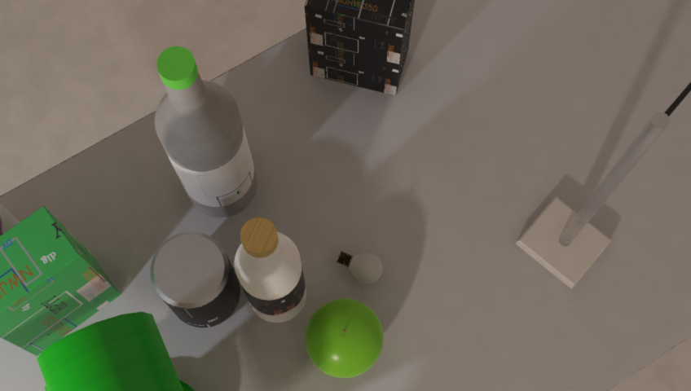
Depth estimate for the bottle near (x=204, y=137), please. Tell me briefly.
Somewhere near 86.2 cm.
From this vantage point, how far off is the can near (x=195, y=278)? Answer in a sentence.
It's 92.4 cm away.
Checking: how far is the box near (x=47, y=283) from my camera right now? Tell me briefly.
Estimated at 87.5 cm.
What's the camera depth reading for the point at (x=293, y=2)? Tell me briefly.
Roughly 191.1 cm.
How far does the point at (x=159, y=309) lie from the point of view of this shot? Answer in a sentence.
It's about 102.7 cm away.
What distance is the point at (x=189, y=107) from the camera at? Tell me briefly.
Looks like 82.6 cm.
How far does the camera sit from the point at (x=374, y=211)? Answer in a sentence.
I'd estimate 105.8 cm.
